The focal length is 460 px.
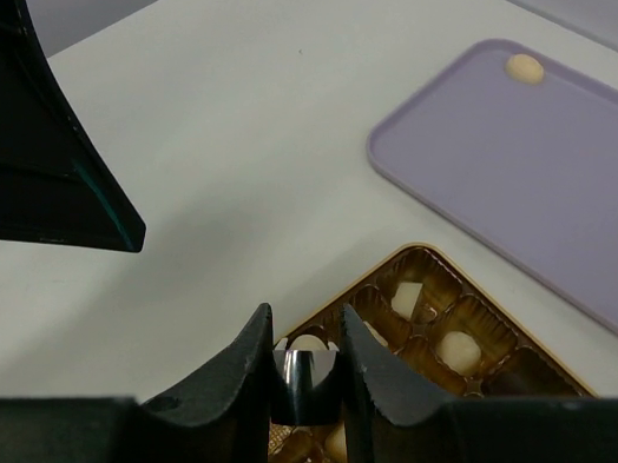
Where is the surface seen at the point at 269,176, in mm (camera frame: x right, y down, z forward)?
(-34, -48, 405)

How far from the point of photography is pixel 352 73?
0.473 metres

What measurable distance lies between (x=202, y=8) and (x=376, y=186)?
0.324 meters

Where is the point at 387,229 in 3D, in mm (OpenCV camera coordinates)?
(63, -2, 370)

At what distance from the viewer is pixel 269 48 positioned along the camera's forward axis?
1.639 ft

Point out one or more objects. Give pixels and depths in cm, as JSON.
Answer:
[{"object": "lilac tray", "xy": [551, 180], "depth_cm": 38.7}]

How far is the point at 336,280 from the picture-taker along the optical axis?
1.138 ft

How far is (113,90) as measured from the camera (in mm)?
476

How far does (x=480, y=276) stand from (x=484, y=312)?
73 millimetres

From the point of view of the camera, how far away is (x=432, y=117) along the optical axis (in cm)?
43.2

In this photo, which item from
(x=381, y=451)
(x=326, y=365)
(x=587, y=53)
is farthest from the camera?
(x=587, y=53)

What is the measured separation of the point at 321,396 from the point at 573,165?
37.2 centimetres

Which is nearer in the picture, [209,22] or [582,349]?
[582,349]

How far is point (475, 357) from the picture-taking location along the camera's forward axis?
0.937 feet

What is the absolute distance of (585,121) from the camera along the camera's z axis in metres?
0.421

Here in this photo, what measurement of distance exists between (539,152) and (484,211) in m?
0.087

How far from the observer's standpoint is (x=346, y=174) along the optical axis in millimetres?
402

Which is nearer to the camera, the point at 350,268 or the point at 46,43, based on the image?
the point at 350,268
